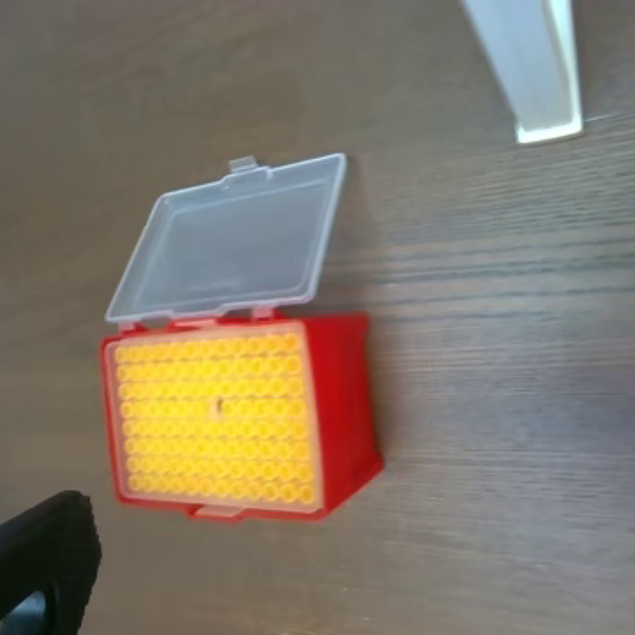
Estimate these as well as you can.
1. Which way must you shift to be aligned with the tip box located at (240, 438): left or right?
left
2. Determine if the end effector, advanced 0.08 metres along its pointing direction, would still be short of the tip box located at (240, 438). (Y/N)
Y
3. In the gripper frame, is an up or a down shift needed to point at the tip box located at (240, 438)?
down
